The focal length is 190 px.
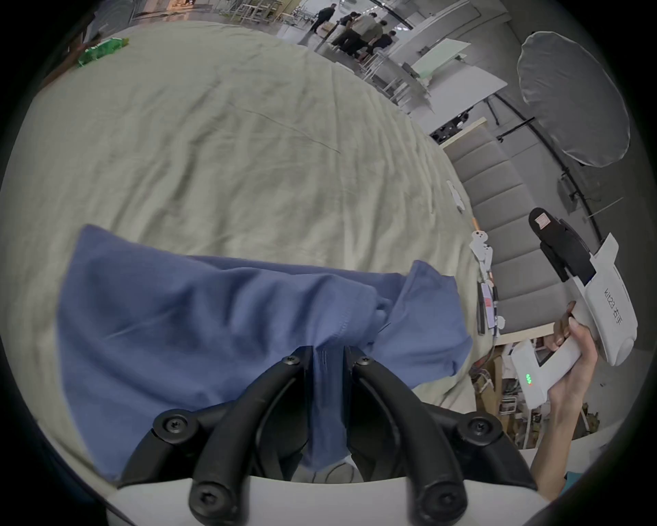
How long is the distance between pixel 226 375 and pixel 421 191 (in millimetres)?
474

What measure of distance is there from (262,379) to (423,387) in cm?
24.7

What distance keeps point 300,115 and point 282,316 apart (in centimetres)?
28.1

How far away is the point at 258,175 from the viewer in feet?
0.547

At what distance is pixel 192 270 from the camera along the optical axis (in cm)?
10.7

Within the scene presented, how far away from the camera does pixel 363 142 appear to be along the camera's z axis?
0.313 meters

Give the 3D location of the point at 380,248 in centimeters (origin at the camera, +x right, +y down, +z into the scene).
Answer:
(6.6, -2.0, 24.3)

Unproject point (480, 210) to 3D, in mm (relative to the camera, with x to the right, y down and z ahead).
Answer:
(756, -266, 757)

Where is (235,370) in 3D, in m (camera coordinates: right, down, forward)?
(-0.062, 0.071, 0.108)

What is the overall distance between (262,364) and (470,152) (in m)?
1.297

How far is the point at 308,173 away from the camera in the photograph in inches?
8.08

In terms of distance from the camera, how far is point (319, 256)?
18.5cm

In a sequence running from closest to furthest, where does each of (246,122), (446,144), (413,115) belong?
1. (246,122)
2. (446,144)
3. (413,115)

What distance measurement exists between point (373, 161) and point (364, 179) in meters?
0.072

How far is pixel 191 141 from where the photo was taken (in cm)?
13.2

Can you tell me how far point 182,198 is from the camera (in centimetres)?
12.0

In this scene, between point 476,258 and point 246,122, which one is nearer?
point 246,122

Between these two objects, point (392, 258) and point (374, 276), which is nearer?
point (374, 276)

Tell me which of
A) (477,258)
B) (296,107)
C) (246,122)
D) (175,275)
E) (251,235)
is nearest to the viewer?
(175,275)

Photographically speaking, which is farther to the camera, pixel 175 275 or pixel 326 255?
pixel 326 255

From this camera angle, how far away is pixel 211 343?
0.349 ft

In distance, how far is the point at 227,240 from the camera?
13.7cm

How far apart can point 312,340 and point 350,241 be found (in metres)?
0.119
